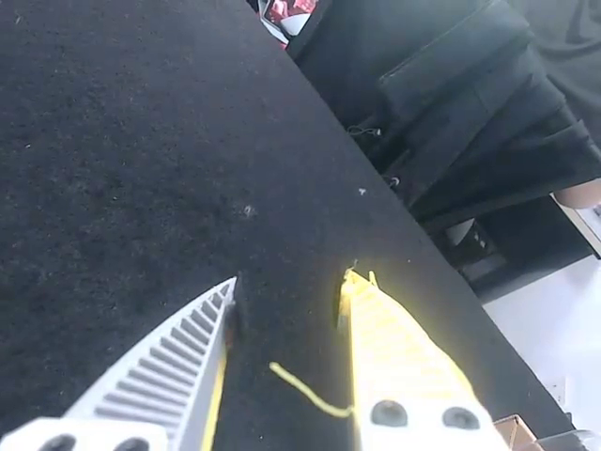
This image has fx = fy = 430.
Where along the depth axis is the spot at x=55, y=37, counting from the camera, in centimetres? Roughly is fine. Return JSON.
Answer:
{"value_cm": 24}
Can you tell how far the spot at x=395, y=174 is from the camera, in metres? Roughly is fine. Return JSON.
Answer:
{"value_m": 0.52}
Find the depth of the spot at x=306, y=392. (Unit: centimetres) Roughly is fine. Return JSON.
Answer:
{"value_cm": 23}
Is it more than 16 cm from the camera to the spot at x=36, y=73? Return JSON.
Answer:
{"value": true}
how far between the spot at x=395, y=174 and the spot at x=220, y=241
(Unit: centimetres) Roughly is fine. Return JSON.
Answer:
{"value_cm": 33}
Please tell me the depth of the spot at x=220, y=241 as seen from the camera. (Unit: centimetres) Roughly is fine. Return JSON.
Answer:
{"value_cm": 24}
